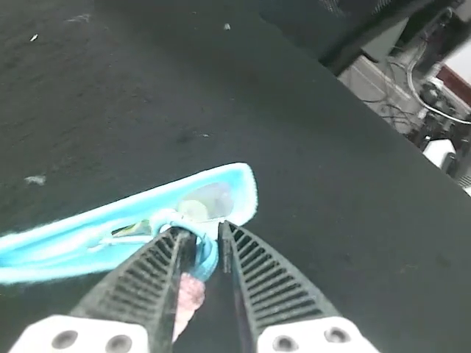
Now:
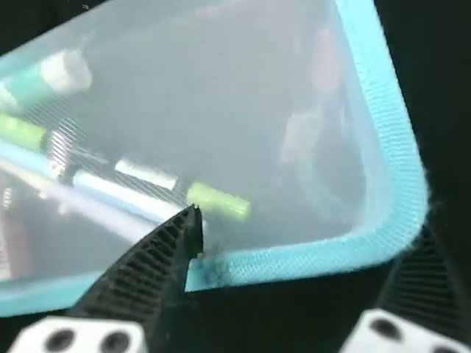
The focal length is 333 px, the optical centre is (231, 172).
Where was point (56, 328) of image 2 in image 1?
on the gripper
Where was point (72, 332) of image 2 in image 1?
on the gripper
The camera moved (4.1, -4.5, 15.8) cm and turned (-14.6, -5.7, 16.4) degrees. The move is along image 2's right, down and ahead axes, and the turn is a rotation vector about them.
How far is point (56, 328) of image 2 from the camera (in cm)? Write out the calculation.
Same point in image 1: it moves with the camera, so can't triangulate
Estimated depth ≈ 7.3 cm
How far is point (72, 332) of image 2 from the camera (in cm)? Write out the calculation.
Same point in image 1: it moves with the camera, so can't triangulate
Estimated depth ≈ 7.3 cm
